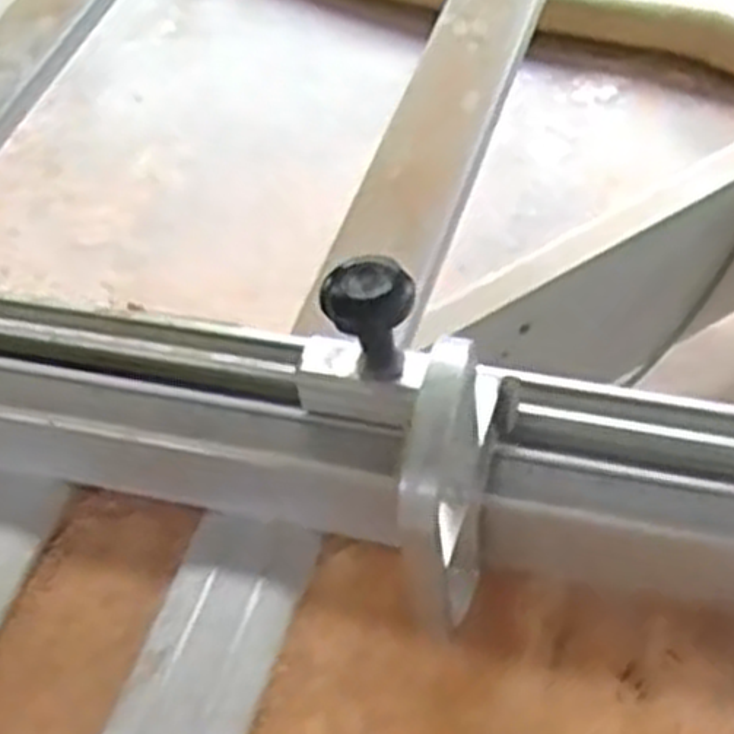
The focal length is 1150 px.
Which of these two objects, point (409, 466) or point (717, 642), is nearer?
point (409, 466)

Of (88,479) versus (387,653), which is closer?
(387,653)

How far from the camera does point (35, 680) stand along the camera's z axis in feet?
2.17

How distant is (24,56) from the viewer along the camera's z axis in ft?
3.70

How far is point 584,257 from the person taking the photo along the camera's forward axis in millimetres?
1594

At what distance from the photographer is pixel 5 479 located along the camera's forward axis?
29.71 inches

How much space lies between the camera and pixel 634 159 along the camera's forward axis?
219.8 cm

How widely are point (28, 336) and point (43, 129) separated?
5.652 ft

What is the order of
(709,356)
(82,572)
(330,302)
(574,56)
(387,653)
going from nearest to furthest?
(330,302)
(387,653)
(82,572)
(709,356)
(574,56)

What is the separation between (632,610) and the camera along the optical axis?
643 mm

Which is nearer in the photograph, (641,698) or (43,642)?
(641,698)

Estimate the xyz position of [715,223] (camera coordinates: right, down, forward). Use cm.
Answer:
(51.4, -21.1, 169.5)

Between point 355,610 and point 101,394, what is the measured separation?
0.665ft

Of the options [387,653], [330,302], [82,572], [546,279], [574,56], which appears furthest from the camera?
[574,56]

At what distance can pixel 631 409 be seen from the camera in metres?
0.63

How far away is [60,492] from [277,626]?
7.09 inches

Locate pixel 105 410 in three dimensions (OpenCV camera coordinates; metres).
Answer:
(-0.157, 0.027, 0.699)

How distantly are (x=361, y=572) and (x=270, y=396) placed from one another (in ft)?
0.39

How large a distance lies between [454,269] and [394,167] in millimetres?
1281

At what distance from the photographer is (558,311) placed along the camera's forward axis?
160.9 cm

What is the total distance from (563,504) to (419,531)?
0.442 feet

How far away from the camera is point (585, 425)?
62.6cm

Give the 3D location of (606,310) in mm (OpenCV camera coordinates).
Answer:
(347, -82, 1663)
